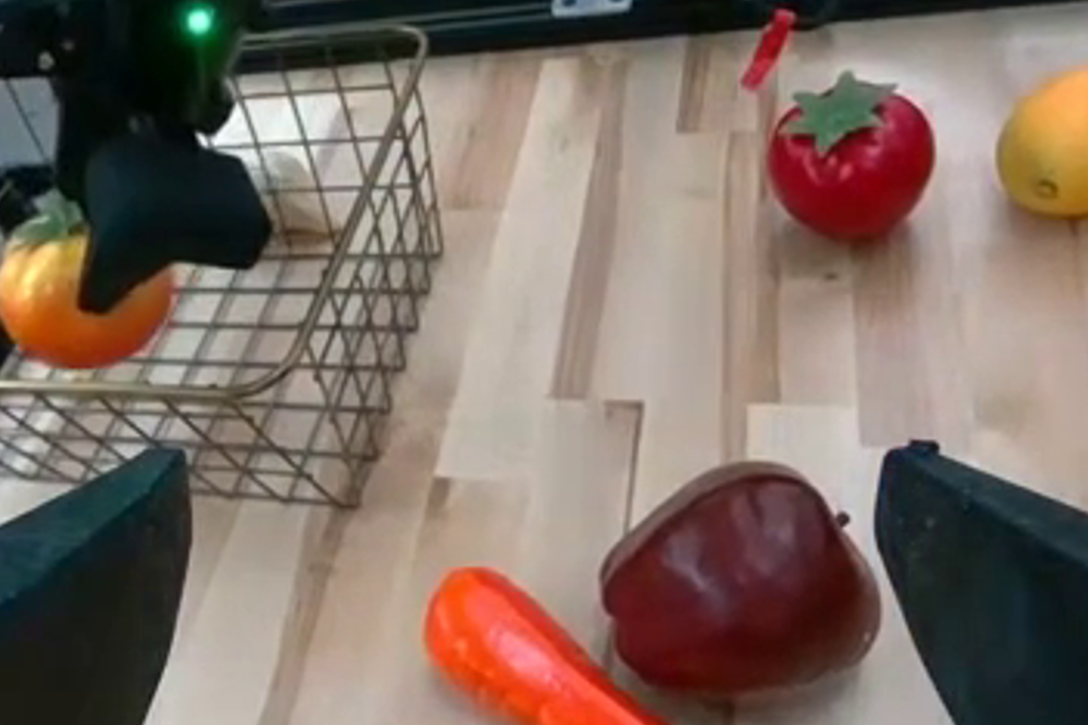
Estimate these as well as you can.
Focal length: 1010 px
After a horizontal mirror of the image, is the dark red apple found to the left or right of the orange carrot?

Left.

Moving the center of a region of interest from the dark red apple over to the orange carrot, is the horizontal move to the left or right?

Left.

